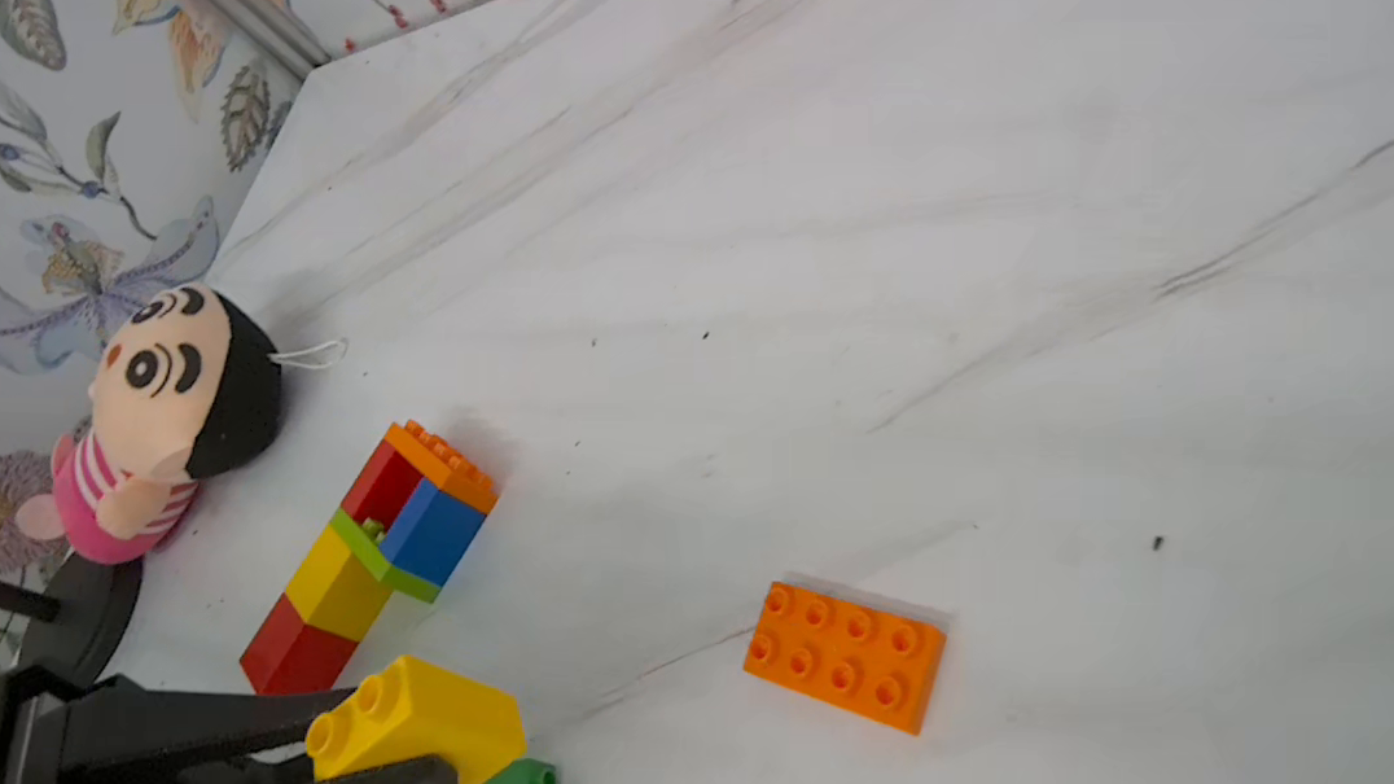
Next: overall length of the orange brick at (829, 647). roughly 0.065 m
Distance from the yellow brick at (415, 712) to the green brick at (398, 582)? roughly 0.225 m
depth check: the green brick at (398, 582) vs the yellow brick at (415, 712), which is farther the green brick
